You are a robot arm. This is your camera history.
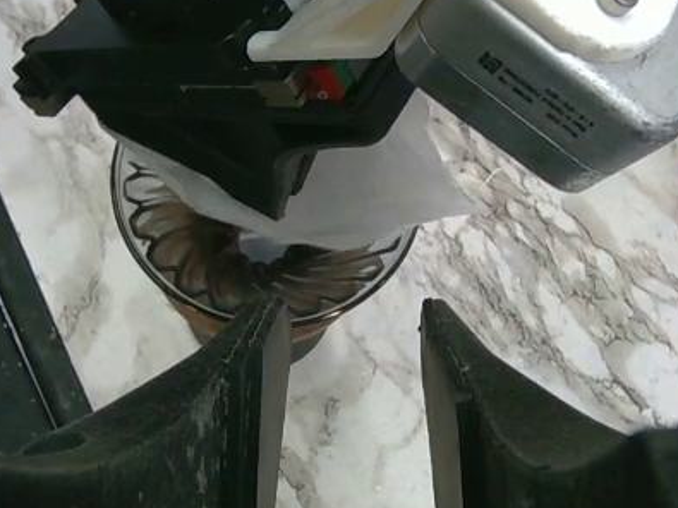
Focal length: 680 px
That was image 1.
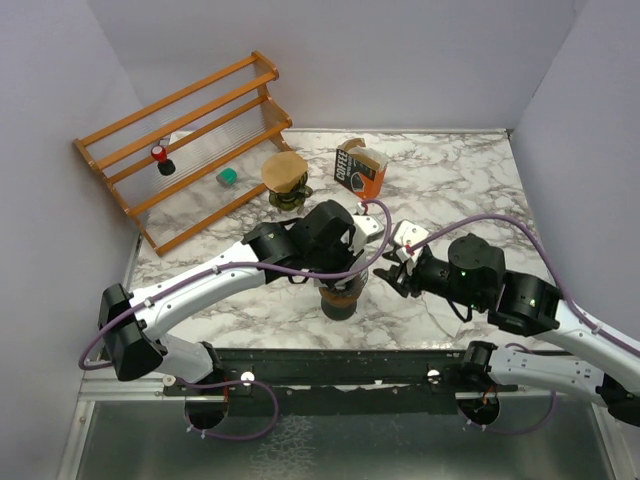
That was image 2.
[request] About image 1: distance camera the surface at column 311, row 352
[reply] ~42.6 cm
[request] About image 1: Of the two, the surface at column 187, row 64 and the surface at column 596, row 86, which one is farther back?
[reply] the surface at column 187, row 64
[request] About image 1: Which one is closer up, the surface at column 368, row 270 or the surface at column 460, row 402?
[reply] the surface at column 460, row 402
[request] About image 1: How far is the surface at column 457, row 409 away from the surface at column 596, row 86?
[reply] ~4.9 cm
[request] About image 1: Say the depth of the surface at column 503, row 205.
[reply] ~47.5 cm
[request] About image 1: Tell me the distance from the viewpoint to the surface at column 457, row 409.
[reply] ~8.6 cm
